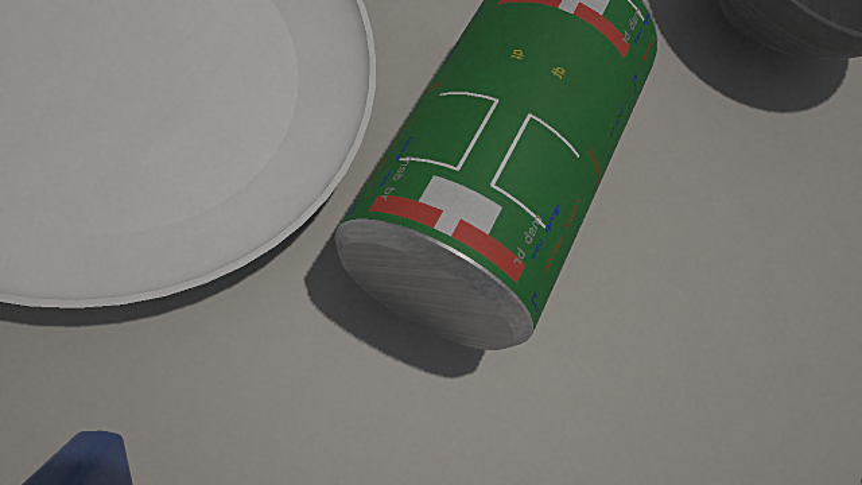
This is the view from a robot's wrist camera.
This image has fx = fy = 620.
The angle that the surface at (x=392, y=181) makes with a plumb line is 40 deg.
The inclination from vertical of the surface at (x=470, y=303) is 0 deg.
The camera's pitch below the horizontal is 67 deg.
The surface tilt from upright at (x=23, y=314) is 90 deg.
